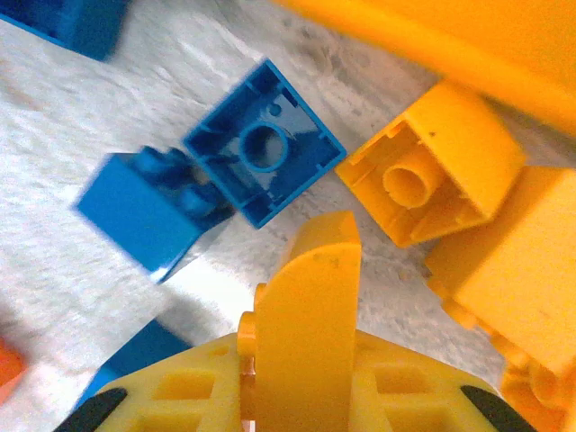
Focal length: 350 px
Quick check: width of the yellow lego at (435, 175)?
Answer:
4.1 cm, roughly.
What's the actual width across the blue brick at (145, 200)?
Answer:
Approximately 3.0 cm.
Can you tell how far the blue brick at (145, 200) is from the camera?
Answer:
Maybe 8.9 cm.
